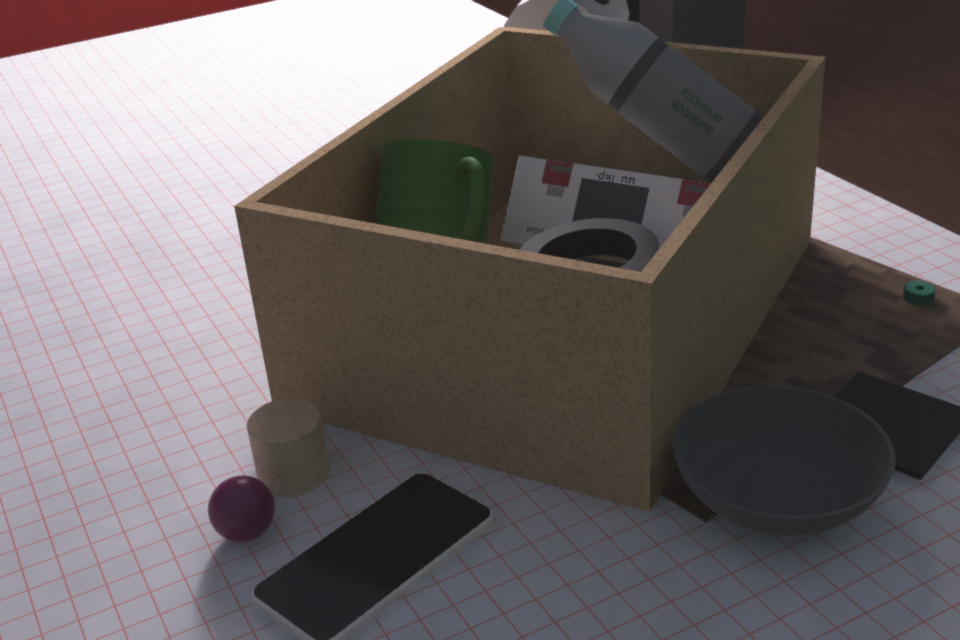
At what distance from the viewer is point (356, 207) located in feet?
3.06

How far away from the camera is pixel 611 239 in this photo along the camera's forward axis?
36.82 inches

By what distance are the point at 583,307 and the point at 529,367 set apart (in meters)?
0.07

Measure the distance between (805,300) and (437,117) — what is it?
34.3cm

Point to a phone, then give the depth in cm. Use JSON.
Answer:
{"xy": [372, 559], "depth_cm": 74.5}

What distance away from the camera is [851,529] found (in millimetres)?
751

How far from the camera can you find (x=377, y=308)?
79.9 centimetres

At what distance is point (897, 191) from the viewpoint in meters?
2.75

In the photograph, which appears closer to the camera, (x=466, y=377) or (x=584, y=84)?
(x=466, y=377)

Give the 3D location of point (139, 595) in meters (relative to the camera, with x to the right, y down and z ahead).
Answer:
(-0.211, 0.171, 0.744)

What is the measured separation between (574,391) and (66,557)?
0.35 m

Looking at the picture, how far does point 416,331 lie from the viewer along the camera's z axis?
0.79m

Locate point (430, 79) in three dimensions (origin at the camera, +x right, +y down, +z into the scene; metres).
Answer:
(-0.041, -0.201, 1.002)

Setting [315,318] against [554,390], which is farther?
[315,318]

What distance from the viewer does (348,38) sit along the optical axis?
166.7cm

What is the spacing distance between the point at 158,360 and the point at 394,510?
29.8 cm

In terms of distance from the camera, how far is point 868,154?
2928 mm

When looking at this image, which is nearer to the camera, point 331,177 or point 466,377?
point 466,377

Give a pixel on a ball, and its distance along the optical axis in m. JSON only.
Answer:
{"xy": [241, 508], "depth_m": 0.755}
